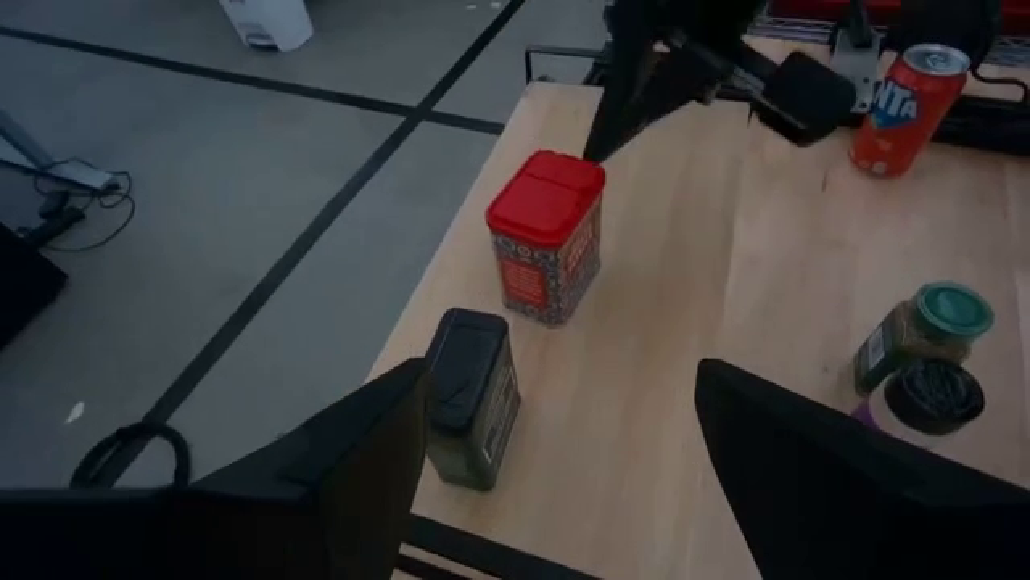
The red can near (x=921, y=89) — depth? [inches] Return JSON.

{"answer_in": 19.5}

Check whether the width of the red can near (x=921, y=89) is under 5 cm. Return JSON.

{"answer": false}

